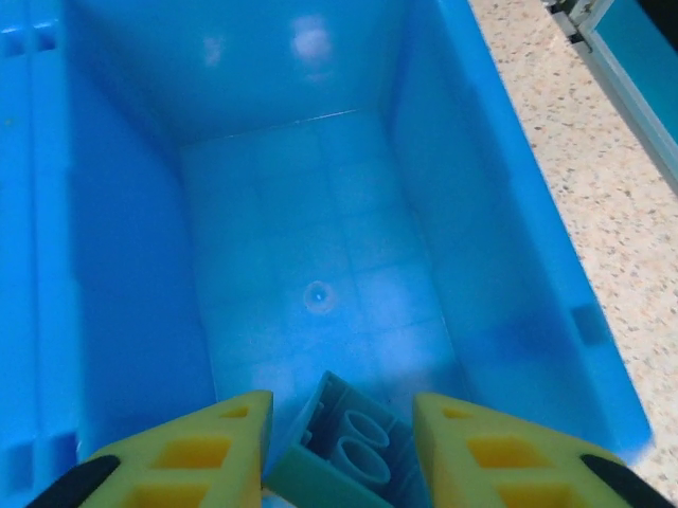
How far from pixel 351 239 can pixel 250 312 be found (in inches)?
2.67

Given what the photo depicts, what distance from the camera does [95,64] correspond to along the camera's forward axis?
161 millimetres

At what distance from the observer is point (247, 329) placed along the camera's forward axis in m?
0.218

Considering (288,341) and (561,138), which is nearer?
(288,341)

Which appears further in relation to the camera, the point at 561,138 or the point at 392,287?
the point at 561,138

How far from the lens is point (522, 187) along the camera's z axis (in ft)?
0.408

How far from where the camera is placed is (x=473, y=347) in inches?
7.33

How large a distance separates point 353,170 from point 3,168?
16.5cm

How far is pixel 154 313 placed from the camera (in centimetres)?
16.5

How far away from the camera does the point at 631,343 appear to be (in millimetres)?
221

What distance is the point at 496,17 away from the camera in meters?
0.287

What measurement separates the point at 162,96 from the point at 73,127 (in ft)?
0.258

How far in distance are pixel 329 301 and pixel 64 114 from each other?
141mm

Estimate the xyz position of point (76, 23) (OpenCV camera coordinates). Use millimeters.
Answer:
(-98, -87, 153)

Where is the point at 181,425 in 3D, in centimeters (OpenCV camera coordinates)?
(-2.8, 3.0, 7.3)

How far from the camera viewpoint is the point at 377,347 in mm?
214

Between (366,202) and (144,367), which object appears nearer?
(144,367)

